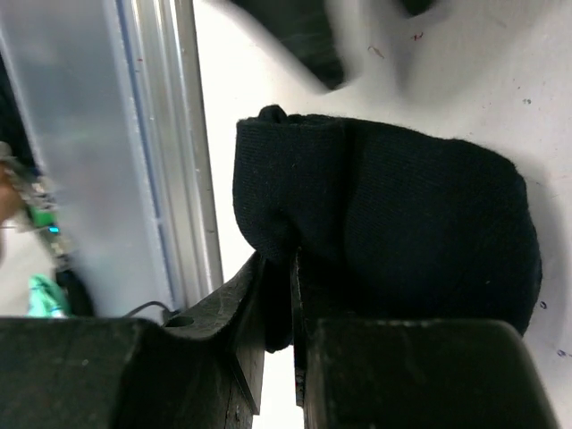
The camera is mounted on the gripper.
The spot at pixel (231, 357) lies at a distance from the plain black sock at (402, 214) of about 73 mm.
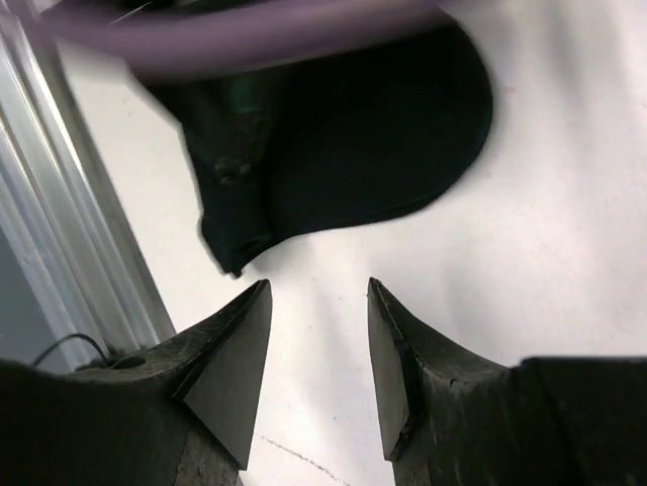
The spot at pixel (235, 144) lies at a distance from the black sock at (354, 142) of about 61 mm.
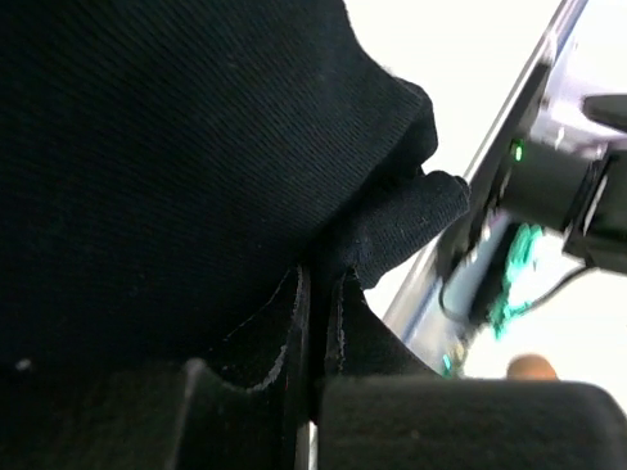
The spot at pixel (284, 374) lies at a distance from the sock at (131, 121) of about 44 mm.
